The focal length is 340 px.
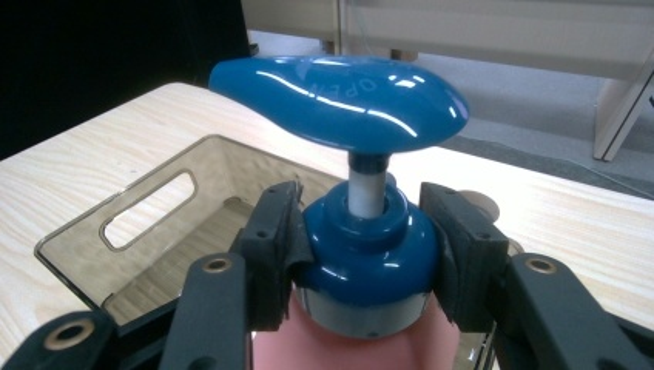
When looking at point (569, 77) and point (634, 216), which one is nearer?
point (634, 216)

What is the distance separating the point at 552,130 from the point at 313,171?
1623 mm

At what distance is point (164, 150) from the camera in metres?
0.432

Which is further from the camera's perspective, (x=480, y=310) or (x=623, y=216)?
(x=623, y=216)

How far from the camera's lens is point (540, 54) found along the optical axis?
1.247 metres

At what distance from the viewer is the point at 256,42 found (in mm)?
2690

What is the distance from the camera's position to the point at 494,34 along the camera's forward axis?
128.5cm

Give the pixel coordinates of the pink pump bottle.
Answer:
[358, 247]

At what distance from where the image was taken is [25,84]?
2.840 feet

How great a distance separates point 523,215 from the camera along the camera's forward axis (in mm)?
303

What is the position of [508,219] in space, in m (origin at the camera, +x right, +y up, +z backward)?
(0.164, -0.032, -0.301)

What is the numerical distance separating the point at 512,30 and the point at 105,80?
142.6 centimetres

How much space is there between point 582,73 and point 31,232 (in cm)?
157.8

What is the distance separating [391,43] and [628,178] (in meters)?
1.071

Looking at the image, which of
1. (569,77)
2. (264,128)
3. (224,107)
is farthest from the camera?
(569,77)

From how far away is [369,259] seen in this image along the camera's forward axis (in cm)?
6.7

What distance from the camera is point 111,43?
1.025 meters

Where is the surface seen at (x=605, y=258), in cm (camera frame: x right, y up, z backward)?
(22.0, -5.8, -26.3)
